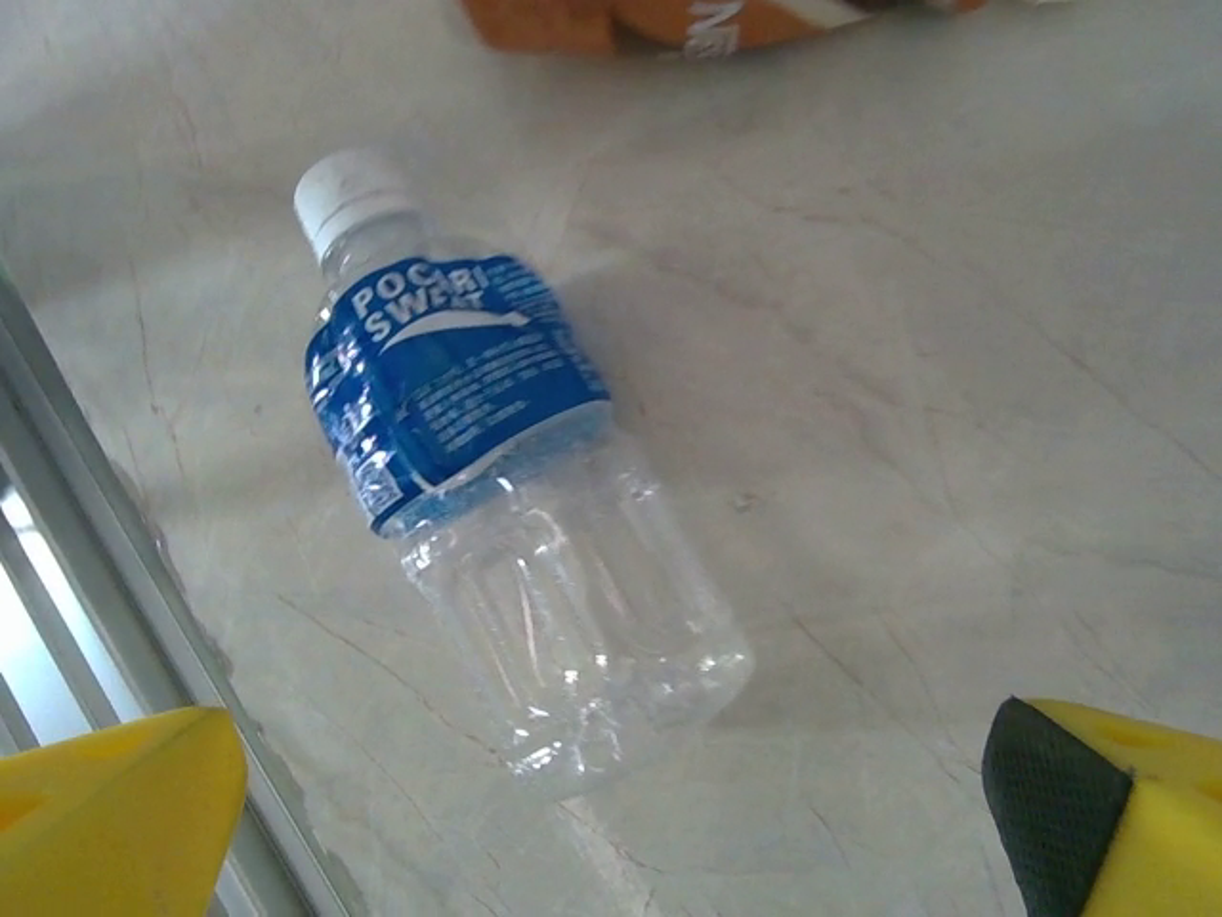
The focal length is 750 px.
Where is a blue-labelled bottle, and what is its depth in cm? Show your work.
Pixel: (485, 457)
Edge pixels: (371, 523), (606, 392)
Span in the image = sqrt((606 - 371)^2 + (523 - 392)^2) = 269 px
Actual span ≈ 6.2 cm
Depth = focal length * actual span / span in the image = 750 * 6.2 / 269 = 17.3 cm
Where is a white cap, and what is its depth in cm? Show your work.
Pixel: (354, 186)
Edge pixels: (300, 221), (399, 168)
Span in the image = sqrt((399 - 300)^2 + (221 - 168)^2) = 112 px
Actual span ≈ 2.8 cm
Depth = focal length * actual span / span in the image = 750 * 2.8 / 112 = 18.8 cm
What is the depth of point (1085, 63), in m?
0.195
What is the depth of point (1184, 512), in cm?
18.5
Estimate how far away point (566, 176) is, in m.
0.219
